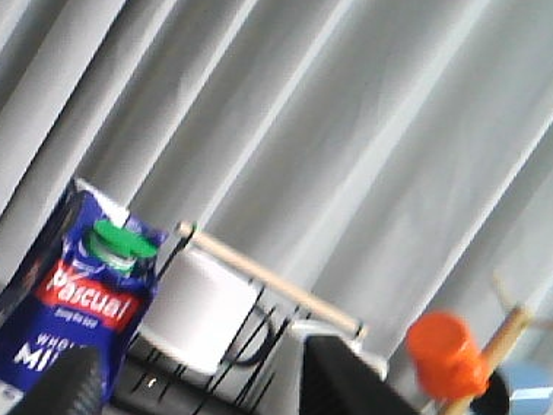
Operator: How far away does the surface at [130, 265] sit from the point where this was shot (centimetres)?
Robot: 35.4 cm.
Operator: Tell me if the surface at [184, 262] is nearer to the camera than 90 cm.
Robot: Yep.
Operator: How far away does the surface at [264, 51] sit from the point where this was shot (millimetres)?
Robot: 811 mm.
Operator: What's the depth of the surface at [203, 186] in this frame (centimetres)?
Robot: 82.1 cm.
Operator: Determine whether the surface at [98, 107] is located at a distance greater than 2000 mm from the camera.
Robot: Nope.
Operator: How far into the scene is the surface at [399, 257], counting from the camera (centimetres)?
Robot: 88.6 cm.
